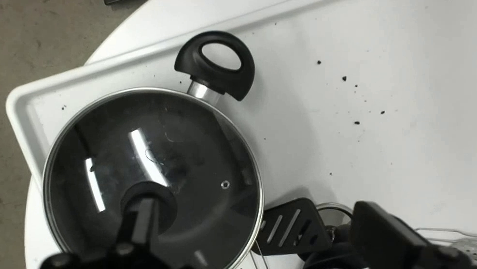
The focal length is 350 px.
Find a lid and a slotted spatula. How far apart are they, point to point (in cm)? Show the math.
Lid: at (186, 157), depth ~ 38.5 cm
Slotted spatula: at (287, 228), depth ~ 47.4 cm
Offset in the image plane ~ 16.2 cm
Depth offset = 47.4 - 38.5 = 8.9 cm
Straight-line distance = sqrt(offset in the image plane**2 + depth offset**2) = sqrt(16.2**2 + 8.9**2) = 18.5 cm
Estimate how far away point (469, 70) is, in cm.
44.6
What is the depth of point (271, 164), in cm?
48.6
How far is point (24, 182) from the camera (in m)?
1.264
